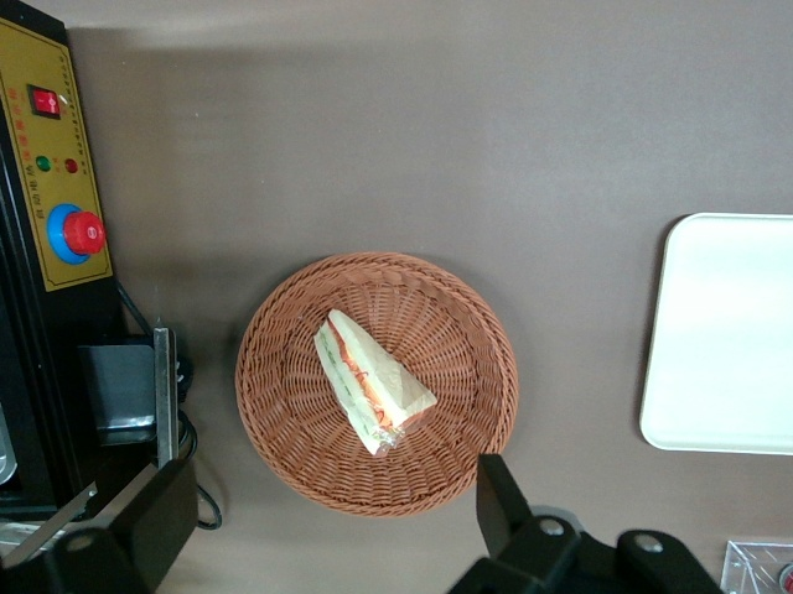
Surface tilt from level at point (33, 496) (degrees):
3
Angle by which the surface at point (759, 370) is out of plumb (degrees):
90
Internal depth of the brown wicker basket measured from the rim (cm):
4
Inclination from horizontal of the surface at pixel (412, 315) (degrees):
3
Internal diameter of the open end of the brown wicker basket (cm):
27
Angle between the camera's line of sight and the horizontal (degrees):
78
